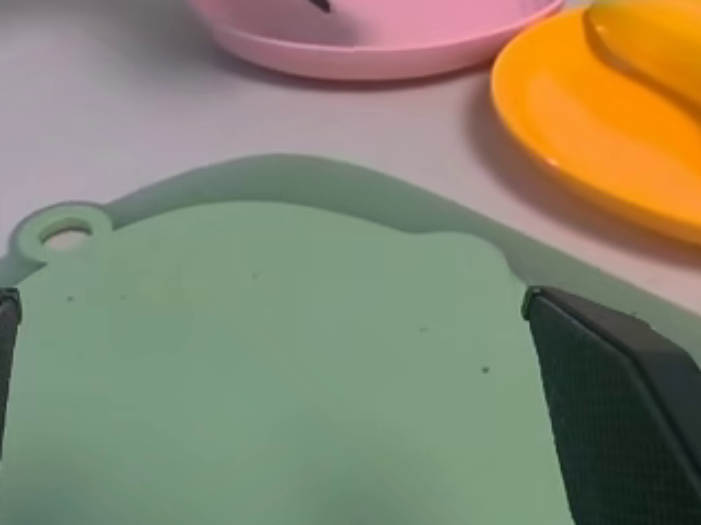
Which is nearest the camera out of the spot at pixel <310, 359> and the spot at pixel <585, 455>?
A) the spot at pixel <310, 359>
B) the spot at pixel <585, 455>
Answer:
B) the spot at pixel <585, 455>
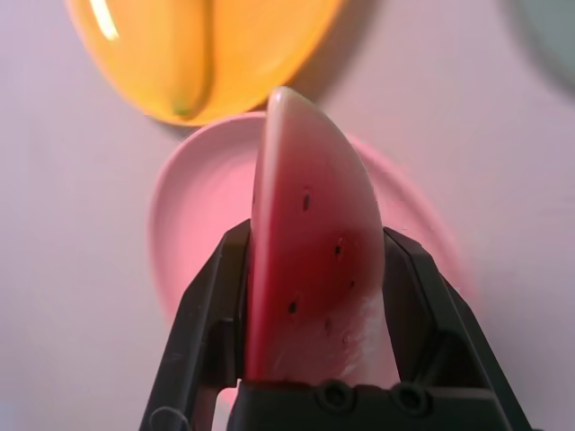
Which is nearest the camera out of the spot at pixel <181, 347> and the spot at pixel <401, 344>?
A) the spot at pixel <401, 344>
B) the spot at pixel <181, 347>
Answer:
B) the spot at pixel <181, 347>
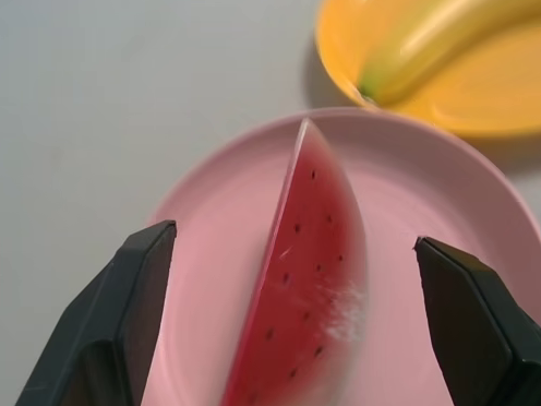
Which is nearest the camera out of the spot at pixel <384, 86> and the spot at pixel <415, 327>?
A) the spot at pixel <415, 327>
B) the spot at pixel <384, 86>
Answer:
A) the spot at pixel <415, 327>
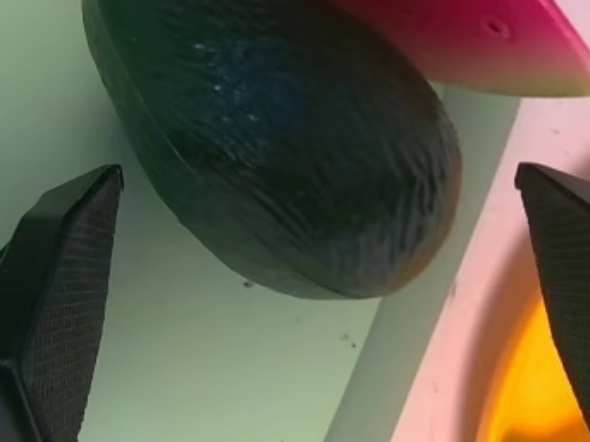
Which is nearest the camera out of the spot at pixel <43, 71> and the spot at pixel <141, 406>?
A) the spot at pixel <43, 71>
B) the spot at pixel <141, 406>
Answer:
A) the spot at pixel <43, 71>
